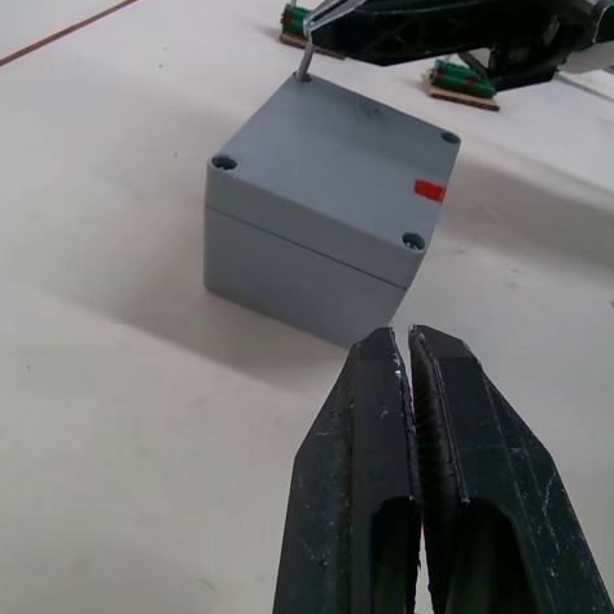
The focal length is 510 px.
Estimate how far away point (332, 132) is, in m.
0.178
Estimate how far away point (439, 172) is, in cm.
18.1
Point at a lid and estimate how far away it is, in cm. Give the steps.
Position in the image: (328, 153)
Endpoints: (240, 131), (438, 215)
Span in pixels = √((438 - 240)² + (215 - 131)²) = 215 px
True span ≈ 6.9 cm
Distance from the camera = focal length × true span / span in pixels = 510 × 6.9 / 215 = 16.4 cm
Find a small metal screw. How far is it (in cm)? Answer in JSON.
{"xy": [307, 61], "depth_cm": 19.2}
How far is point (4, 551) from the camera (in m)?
0.123
